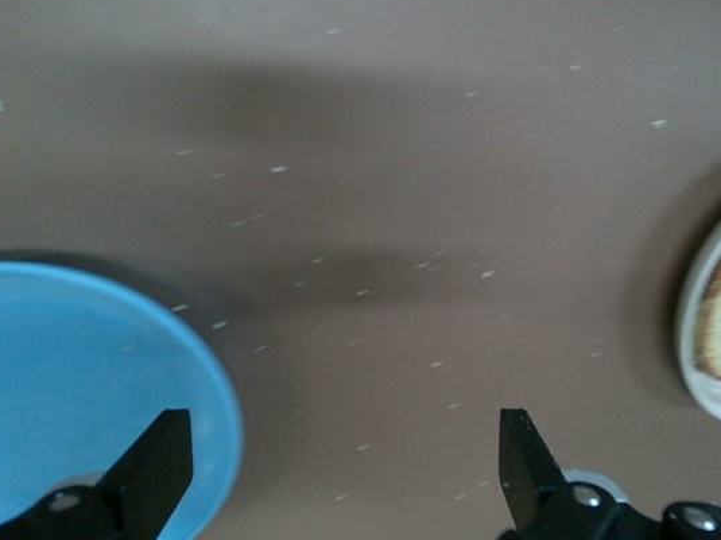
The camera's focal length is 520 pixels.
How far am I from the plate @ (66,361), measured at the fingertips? 17.7 centimeters
